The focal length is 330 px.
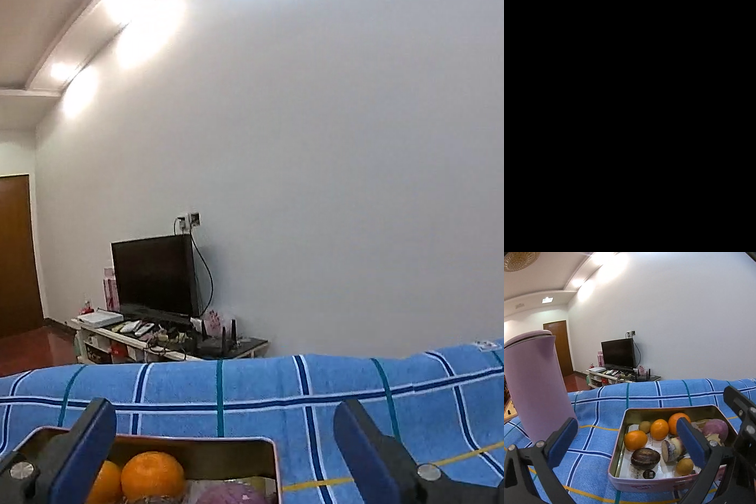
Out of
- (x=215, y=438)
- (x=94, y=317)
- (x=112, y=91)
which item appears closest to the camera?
(x=215, y=438)

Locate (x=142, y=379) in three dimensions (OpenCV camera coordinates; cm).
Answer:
(-10.7, 12.2, 29.4)

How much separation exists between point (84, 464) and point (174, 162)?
200.4 centimetres

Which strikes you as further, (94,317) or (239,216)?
(94,317)

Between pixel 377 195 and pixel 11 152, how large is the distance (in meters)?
4.407

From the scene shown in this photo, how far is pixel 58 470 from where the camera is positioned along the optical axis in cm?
6.2

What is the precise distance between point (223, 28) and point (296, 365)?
6.365 feet

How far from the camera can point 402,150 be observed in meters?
1.150

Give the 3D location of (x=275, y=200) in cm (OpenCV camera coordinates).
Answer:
(10.6, -23.9, 152.2)

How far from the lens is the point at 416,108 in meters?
1.089

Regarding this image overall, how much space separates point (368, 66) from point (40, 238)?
4.065m

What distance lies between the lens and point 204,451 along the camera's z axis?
210 millimetres

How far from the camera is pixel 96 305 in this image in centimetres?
270.6

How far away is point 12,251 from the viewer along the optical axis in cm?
347.0

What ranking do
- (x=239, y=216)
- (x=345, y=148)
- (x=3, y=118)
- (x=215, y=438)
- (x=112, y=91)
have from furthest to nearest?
1. (x=3, y=118)
2. (x=112, y=91)
3. (x=239, y=216)
4. (x=345, y=148)
5. (x=215, y=438)

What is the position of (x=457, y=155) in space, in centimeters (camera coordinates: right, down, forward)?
(74.3, -38.4, 101.8)

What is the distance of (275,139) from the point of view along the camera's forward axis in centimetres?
149.9

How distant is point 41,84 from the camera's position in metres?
2.762

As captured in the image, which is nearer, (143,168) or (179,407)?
(179,407)

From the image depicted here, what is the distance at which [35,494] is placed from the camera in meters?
0.053

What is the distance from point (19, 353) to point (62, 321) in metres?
0.767

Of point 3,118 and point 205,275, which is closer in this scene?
point 205,275

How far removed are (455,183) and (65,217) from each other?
327.0cm
